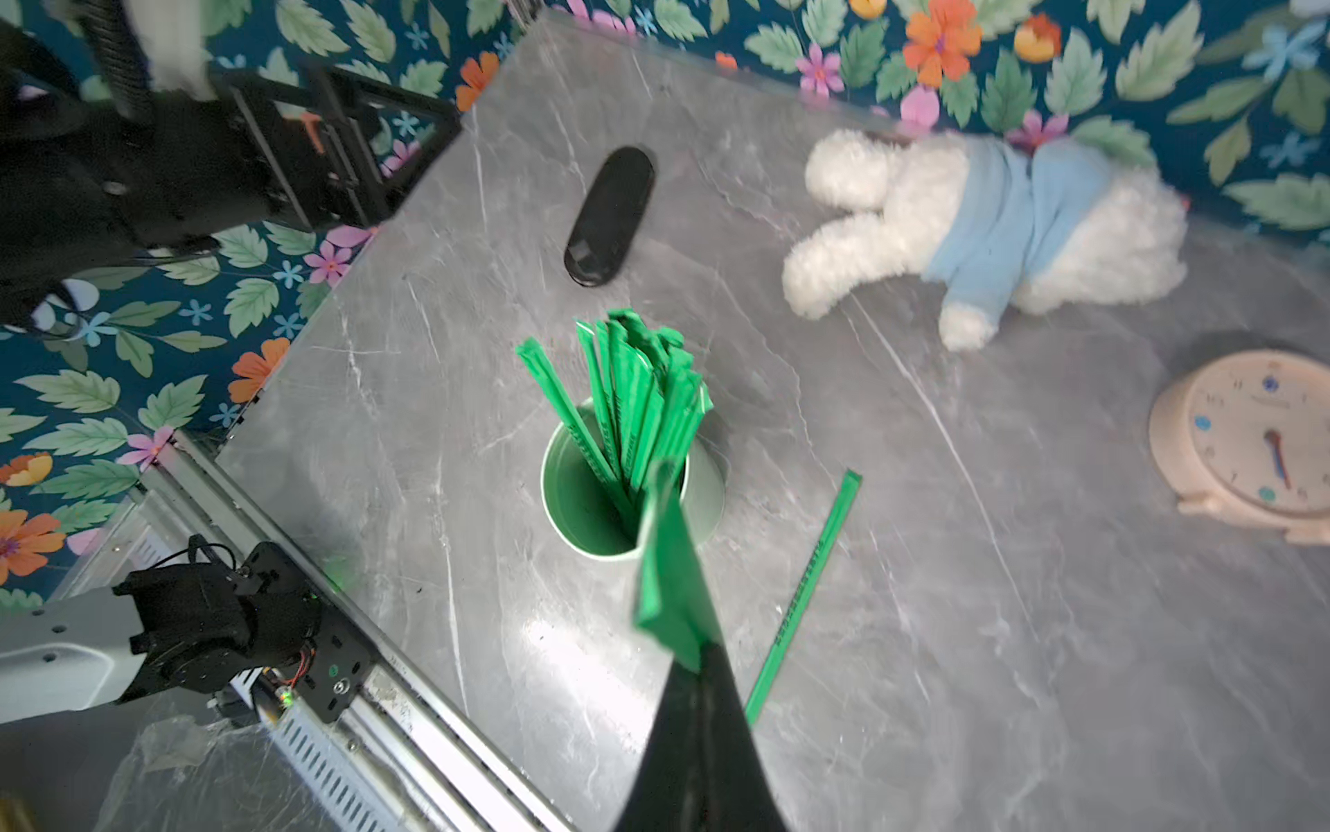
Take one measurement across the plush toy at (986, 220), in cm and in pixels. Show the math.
Actual size ≈ 15.1 cm
Endpoints: (981, 346), (990, 138)
Size in the image = √((990 - 981)² + (346 - 138)²) = 208 px
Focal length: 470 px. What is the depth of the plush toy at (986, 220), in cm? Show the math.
Depth = focal length × actual size / size in the image = 470 × 15.1 / 208 = 34.1 cm
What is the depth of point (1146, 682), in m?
0.343
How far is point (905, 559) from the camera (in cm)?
39.6
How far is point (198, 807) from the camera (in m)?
0.455
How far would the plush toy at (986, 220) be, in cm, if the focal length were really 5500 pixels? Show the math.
Depth = focal length × actual size / size in the image = 5500 × 15.1 / 208 = 399.3 cm
